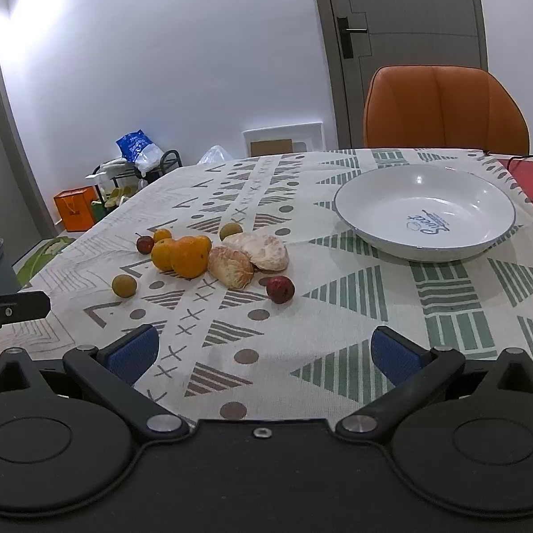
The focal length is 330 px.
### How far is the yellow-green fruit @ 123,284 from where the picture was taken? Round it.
0.34 m

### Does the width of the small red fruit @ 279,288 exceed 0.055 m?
Nope

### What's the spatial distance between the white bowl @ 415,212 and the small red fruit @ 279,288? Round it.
0.21 m

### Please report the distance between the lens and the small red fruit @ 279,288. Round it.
0.29 m

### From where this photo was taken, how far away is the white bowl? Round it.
0.37 m

